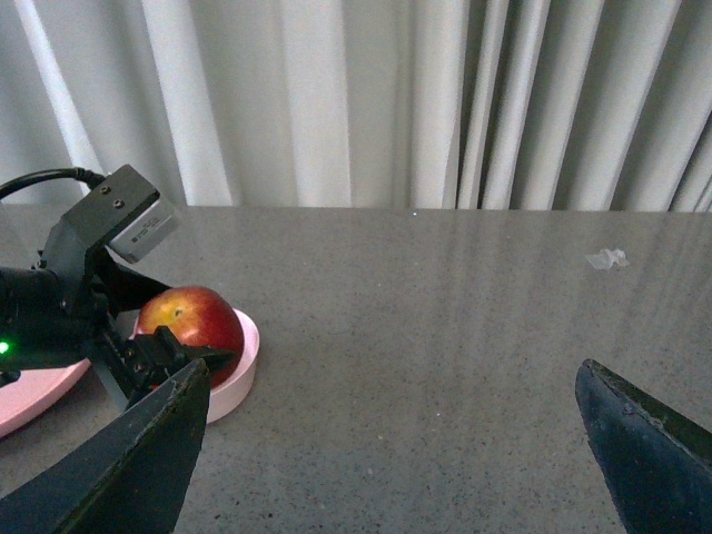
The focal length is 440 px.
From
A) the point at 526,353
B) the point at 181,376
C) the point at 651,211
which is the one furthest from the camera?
the point at 651,211

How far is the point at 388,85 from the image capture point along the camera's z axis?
2.019 feet

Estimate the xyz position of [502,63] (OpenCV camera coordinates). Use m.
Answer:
(0.192, -0.275, 0.580)

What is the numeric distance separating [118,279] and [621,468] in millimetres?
307

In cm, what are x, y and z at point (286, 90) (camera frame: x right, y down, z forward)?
(-9.8, -25.4, 61.7)

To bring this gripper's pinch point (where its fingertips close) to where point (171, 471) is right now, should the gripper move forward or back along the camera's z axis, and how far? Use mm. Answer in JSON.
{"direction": "back", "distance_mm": 17}

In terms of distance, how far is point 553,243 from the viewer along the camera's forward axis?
60.7 centimetres

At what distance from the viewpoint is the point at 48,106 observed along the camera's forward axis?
0.638 m

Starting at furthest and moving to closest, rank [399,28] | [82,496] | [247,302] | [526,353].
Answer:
[399,28] → [247,302] → [526,353] → [82,496]

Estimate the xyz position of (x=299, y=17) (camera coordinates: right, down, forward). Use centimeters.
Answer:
(-7.1, -32.0, 55.2)

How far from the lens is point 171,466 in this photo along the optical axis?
0.272ft

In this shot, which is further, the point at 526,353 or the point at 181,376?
the point at 526,353

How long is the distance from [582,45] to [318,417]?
1.768ft

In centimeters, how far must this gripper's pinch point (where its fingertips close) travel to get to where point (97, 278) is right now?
24.7

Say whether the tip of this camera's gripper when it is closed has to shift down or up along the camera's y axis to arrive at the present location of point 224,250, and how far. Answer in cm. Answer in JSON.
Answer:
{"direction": "up", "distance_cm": 5.1}

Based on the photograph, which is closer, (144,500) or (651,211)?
(144,500)

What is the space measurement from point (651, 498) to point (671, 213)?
76.4 cm

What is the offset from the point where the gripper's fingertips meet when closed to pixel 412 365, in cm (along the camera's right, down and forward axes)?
(4.4, 6.5, 31.4)

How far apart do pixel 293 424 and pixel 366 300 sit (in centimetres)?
17.6

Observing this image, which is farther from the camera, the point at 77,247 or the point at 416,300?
the point at 416,300

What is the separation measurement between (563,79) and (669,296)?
303 millimetres

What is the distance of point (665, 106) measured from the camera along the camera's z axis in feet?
1.966

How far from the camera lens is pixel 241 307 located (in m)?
0.486

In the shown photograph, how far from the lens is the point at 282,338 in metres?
0.445

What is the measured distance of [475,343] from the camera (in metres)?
0.440

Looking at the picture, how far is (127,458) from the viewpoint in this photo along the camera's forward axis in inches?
2.72

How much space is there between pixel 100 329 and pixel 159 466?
0.220 metres
